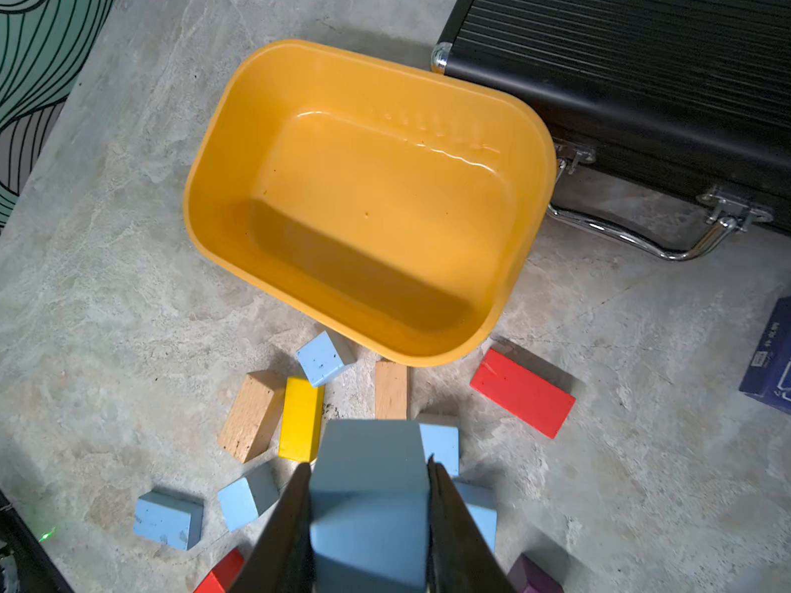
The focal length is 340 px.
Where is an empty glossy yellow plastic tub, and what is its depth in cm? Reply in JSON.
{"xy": [193, 211], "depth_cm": 25.8}
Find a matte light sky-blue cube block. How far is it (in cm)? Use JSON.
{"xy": [370, 517], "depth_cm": 7.5}
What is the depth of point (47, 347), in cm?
37.4
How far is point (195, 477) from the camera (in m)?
0.306
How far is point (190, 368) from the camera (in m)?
0.319
